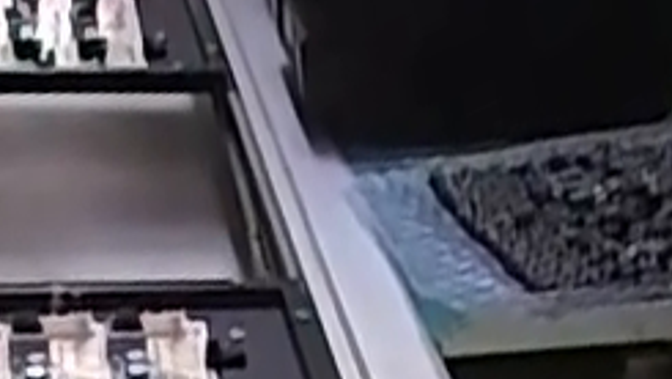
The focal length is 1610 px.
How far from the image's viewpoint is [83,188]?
3.279 ft

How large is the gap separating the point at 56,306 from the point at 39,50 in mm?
276

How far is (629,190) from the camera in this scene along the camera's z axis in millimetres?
754

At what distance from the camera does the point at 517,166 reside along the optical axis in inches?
30.62

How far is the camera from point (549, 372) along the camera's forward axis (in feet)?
2.416

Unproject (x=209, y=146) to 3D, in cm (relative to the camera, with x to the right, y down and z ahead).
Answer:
(-8.0, -2.7, 101.3)

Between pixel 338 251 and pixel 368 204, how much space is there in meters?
0.037

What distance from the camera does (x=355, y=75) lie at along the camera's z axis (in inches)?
31.22

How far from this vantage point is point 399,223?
0.743 metres

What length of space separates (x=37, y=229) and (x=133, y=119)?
9.5 centimetres

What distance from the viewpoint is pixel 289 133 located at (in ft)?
2.621

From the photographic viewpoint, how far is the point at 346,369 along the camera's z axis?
642 millimetres

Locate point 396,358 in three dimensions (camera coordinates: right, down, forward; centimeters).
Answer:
(2.4, 6.8, 64.5)

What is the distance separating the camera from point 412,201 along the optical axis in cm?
75.4

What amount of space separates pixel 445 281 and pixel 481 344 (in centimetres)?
4.2

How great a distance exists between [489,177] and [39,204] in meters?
0.334

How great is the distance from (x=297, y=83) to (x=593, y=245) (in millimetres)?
166

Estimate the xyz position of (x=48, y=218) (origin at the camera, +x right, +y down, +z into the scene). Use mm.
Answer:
(-178, 18, 985)

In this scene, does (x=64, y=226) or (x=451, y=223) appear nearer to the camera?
(x=451, y=223)
